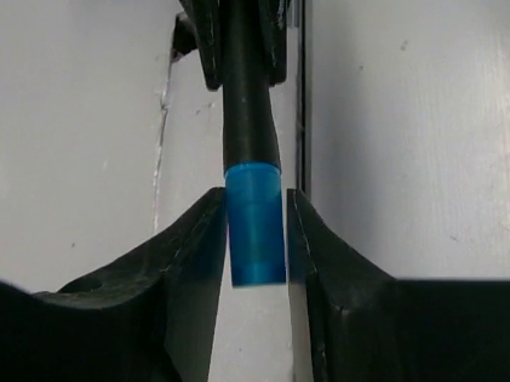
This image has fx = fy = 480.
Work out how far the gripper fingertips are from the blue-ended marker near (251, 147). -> 2.3 cm
